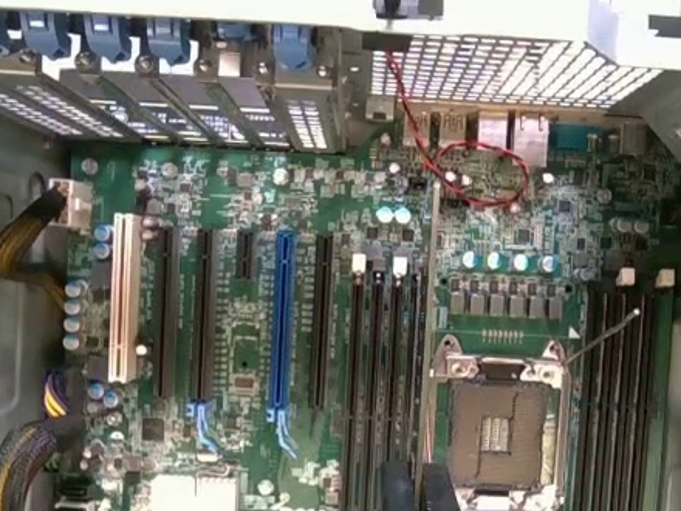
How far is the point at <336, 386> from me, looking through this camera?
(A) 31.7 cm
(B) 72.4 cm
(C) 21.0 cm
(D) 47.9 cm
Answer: A
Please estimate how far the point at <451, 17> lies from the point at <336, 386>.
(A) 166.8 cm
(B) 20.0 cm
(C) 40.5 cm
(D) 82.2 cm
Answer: B
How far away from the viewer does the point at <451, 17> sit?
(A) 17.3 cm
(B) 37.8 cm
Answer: A
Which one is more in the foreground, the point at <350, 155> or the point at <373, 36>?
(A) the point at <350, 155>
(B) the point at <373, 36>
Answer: B
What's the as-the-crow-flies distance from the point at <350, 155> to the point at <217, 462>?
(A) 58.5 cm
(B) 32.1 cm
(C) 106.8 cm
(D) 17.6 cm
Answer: D
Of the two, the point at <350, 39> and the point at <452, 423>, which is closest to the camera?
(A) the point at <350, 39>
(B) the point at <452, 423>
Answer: A
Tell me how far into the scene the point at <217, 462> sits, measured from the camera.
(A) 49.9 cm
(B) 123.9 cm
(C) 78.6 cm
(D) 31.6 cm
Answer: D
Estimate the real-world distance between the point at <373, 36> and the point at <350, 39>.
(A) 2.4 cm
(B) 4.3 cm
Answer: A
